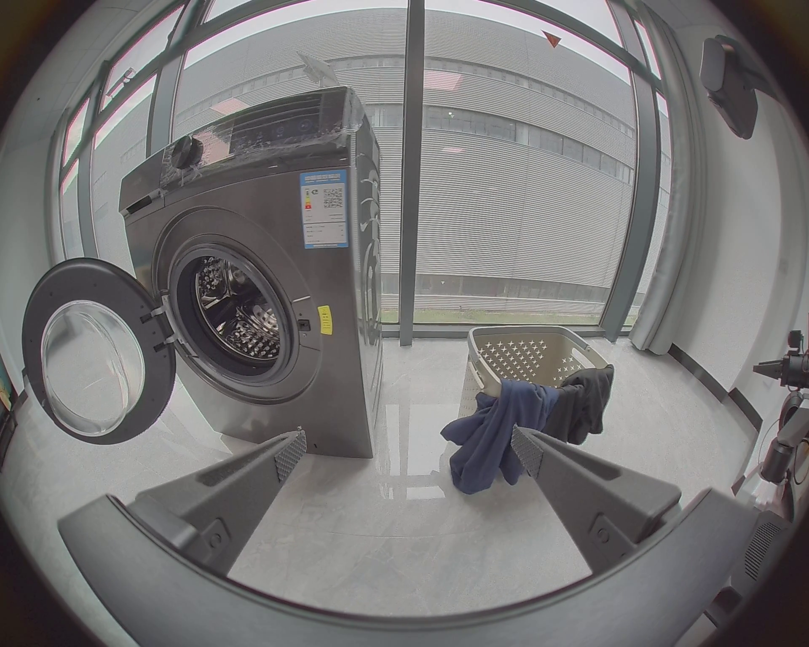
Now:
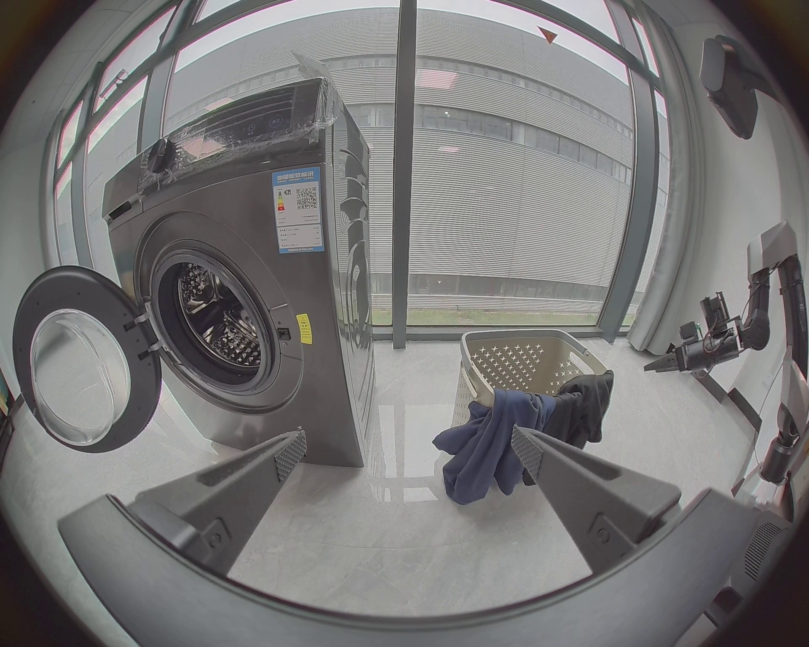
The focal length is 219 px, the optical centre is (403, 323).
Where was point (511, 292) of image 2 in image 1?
[514, 291]
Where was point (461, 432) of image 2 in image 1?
[468, 422]
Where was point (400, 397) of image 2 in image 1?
[407, 393]
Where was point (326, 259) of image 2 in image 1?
[349, 255]
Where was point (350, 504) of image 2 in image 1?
[359, 495]
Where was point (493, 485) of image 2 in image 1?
[498, 476]
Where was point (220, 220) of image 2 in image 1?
[246, 216]
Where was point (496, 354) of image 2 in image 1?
[501, 349]
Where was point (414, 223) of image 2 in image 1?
[420, 223]
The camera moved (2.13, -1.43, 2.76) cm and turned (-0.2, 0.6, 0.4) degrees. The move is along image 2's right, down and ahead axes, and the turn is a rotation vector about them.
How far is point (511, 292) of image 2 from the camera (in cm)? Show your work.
Match in image 1: (514, 291)
Lens distortion: small
Without the rotation = (514, 291) rotated by (0.2, -0.6, -0.4) degrees = (511, 290)
Shift in y = 290 − 292 = -2 px, too small to triangulate
Estimated depth ≈ 118.9 cm
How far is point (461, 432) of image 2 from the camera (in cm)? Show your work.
Match in image 1: (468, 422)
Lens distortion: too large to triangulate
Estimated depth ≈ 46.4 cm
